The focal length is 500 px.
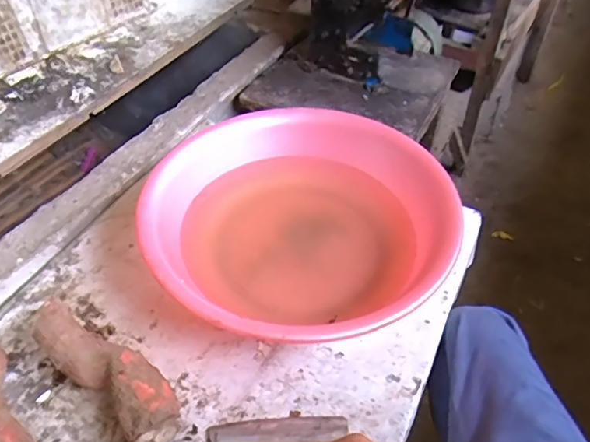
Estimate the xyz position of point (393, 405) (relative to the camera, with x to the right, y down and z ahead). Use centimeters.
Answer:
(11.5, 21.6, 58.0)

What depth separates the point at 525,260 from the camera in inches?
57.22

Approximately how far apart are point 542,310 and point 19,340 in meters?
1.243

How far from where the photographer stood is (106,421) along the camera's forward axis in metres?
0.571

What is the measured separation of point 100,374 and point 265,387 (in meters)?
0.190

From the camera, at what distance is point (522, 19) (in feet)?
4.605

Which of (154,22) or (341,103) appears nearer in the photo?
(341,103)

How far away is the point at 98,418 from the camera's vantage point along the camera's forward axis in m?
0.573

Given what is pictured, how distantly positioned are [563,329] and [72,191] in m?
1.217

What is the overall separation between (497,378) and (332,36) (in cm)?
68.4

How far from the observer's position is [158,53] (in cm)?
106.9

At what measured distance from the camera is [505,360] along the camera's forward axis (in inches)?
24.50

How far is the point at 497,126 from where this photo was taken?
183.2cm

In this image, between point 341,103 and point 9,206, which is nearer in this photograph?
point 341,103

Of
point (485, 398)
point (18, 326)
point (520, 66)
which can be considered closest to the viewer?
point (485, 398)

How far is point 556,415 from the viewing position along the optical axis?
551 mm

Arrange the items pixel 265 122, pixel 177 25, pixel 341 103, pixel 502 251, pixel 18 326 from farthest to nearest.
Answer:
pixel 502 251 > pixel 177 25 > pixel 341 103 > pixel 265 122 > pixel 18 326

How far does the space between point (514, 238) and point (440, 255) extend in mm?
1044

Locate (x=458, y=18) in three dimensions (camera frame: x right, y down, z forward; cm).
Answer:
(46.5, -57.8, 141.8)

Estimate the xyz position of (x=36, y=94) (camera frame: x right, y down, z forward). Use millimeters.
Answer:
(-501, -245, 968)

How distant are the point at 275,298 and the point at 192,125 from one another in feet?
1.434

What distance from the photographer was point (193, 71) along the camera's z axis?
1.390 meters

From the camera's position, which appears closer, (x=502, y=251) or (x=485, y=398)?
(x=485, y=398)
